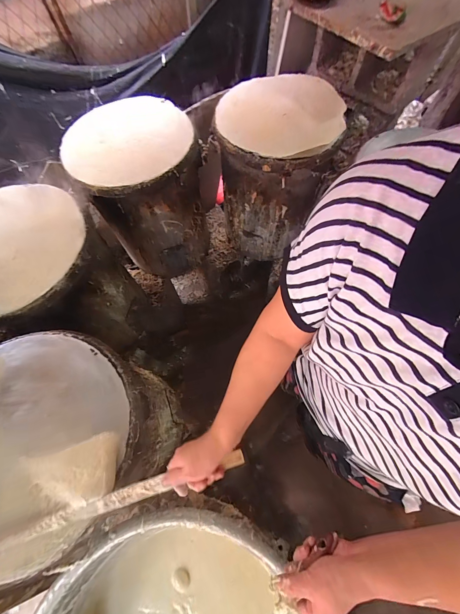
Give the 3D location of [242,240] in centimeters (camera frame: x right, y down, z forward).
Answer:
(5.3, -27.2, 106.7)

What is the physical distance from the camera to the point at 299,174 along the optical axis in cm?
74.0

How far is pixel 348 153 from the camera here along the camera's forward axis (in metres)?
1.074

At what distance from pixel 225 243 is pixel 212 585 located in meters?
1.108

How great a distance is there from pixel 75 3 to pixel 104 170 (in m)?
0.989

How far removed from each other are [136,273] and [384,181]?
3.552 ft

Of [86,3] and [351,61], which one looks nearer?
[351,61]

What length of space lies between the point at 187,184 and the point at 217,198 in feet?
3.128

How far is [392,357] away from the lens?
234 mm

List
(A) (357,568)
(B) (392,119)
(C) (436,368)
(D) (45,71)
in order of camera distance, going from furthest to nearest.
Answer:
1. (D) (45,71)
2. (B) (392,119)
3. (A) (357,568)
4. (C) (436,368)

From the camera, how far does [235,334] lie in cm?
140.0

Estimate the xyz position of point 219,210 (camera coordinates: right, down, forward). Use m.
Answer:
(-0.056, -0.508, 1.375)

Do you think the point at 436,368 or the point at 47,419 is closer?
the point at 436,368

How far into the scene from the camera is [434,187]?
18.6 cm

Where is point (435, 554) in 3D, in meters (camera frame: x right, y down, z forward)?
(0.239, 0.288, 0.304)

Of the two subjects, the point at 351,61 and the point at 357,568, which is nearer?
the point at 357,568

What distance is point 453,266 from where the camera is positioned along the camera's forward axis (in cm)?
16.9

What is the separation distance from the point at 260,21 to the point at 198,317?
1.506 meters

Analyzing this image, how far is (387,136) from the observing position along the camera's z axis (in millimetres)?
710

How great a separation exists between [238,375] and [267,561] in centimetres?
37.8

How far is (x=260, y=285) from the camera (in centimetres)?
149.9

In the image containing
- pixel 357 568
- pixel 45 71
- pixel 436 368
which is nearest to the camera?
pixel 436 368

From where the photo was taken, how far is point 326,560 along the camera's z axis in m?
0.344
